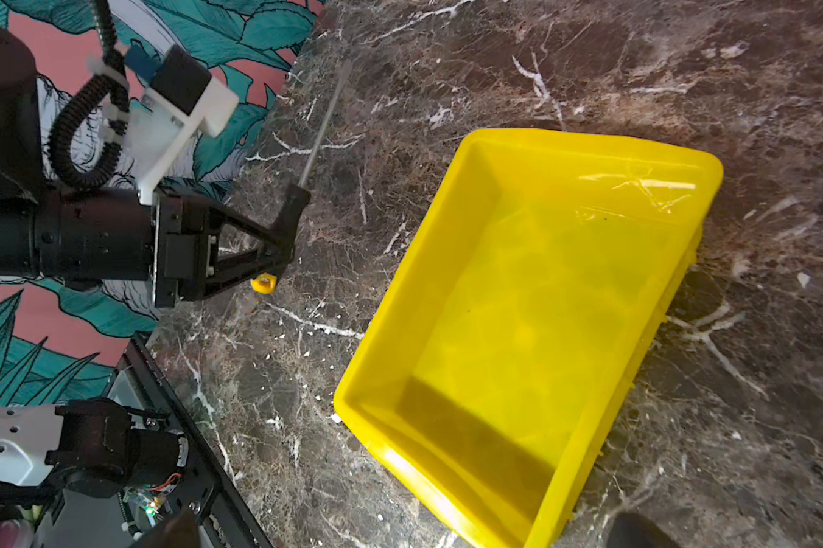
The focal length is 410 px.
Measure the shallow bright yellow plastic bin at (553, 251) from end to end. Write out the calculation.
Real span ≈ 24.8 cm
Edges: (426, 505), (609, 136)
Span in pixels = sqrt((609 - 426)^2 + (505 - 136)^2) = 412 px
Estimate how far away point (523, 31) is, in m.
0.44
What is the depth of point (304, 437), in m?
0.43
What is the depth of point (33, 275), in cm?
23.6
